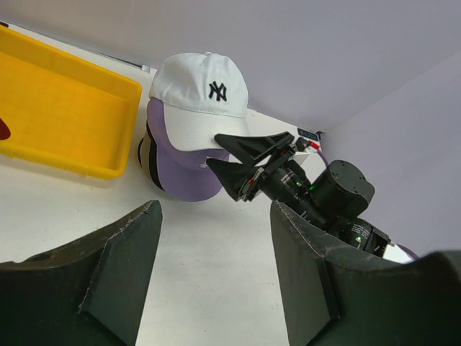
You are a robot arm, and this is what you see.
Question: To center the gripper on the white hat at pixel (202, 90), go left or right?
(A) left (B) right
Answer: A

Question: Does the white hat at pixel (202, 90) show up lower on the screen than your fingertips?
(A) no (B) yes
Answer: A

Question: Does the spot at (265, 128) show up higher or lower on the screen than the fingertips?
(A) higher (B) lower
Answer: A

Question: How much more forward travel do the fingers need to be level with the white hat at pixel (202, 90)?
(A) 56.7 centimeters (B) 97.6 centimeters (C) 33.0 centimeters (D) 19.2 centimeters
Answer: C

